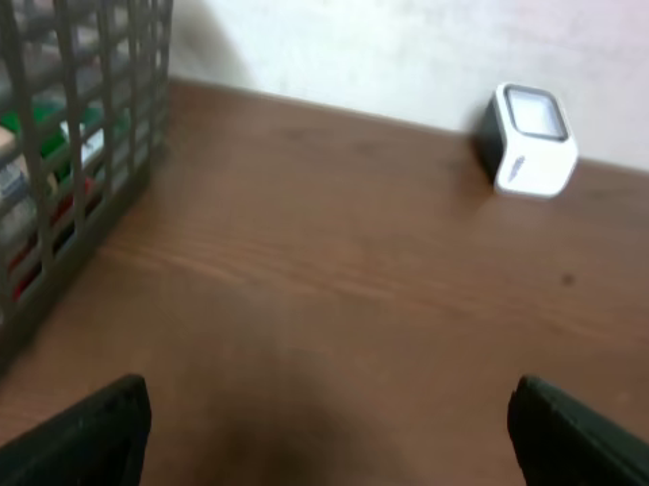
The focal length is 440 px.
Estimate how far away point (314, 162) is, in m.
0.48
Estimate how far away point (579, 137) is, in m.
0.61
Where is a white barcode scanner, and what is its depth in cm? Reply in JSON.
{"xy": [529, 150], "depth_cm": 48.1}
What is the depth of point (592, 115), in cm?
59.0
